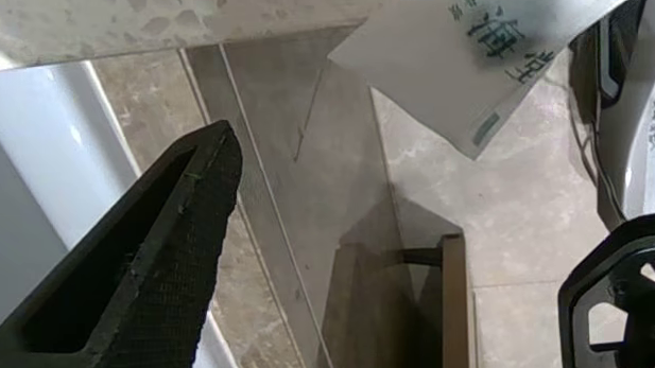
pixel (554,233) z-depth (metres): 1.318
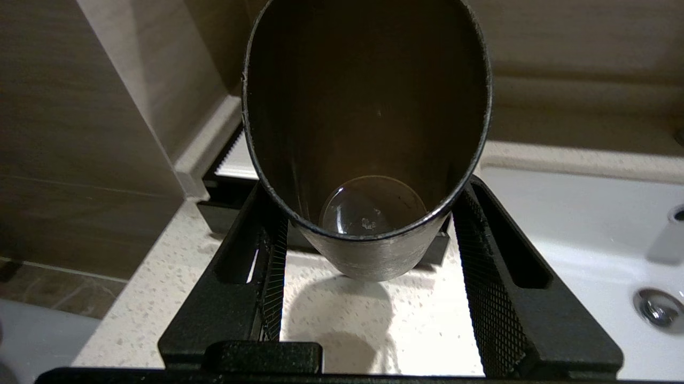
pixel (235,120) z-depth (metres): 0.426
